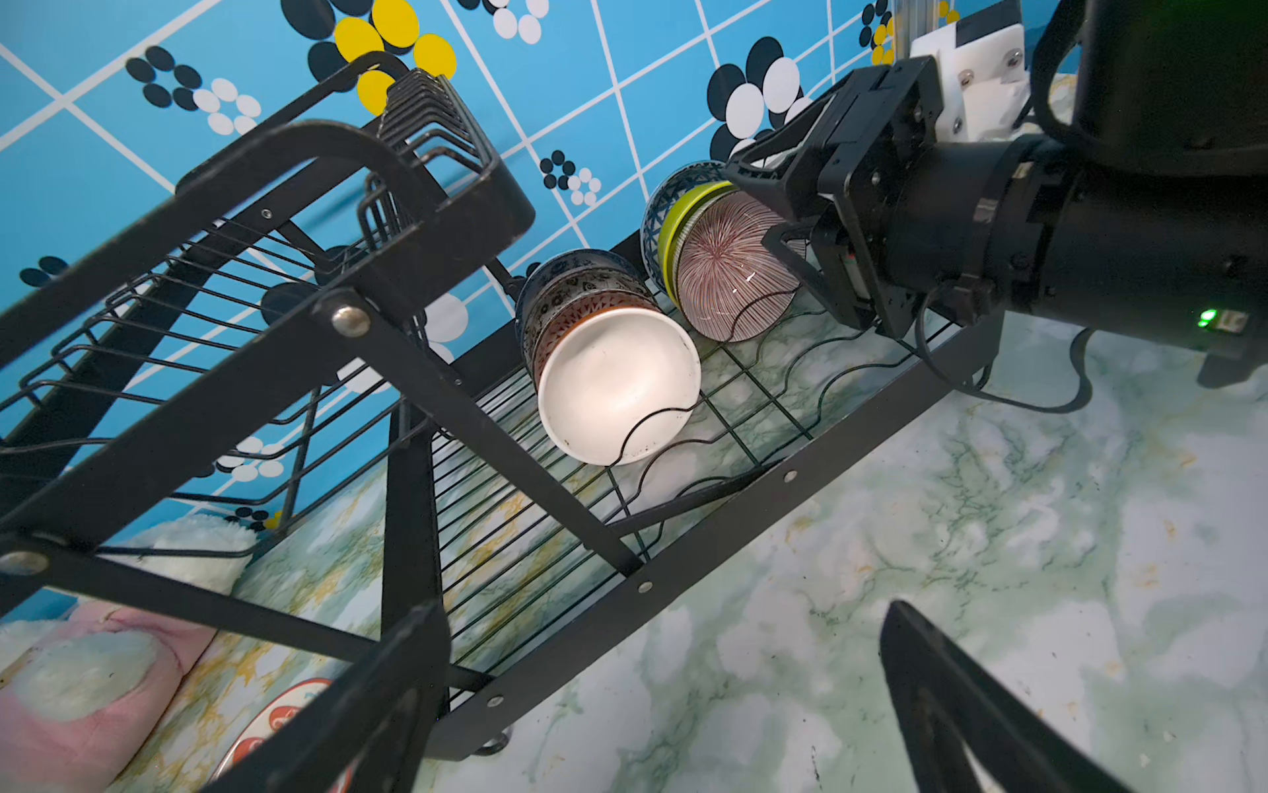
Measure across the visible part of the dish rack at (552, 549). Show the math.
Real size ~ 25.9 cm
Opposite edges: (206, 162), (599, 656)
Size in pixels = sqrt((599 - 206)**2 + (656 - 162)**2) = 631 px
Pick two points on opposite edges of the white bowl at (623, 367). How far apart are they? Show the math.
Real size ~ 11.9 cm
Opposite edges: (559, 447), (680, 326)
Size in pixels = sqrt((680 - 559)**2 + (447 - 326)**2) = 171 px
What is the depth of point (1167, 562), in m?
0.206
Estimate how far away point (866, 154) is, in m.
0.157
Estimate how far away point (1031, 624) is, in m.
0.212
